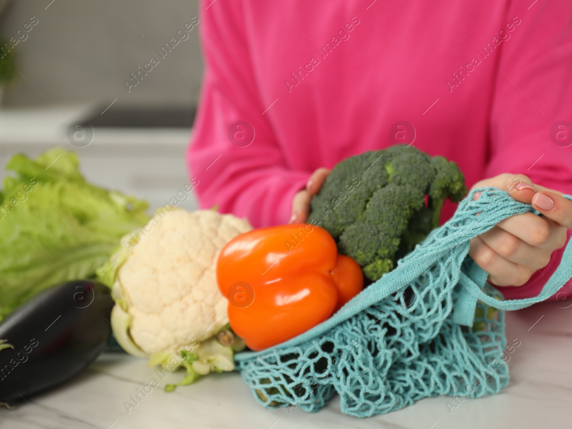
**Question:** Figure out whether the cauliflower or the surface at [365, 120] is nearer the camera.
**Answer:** The cauliflower.

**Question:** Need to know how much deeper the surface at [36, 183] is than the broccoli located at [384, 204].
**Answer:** 15.2 cm.

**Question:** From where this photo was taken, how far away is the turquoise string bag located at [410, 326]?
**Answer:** 67.3 cm.

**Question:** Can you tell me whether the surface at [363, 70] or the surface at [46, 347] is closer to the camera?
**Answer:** The surface at [46, 347].

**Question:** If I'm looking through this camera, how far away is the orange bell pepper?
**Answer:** 67.8 cm.

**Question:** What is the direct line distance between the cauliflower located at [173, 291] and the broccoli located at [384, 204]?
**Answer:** 23.0 cm.

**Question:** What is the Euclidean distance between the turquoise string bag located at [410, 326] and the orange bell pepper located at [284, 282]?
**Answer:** 12.8 cm.

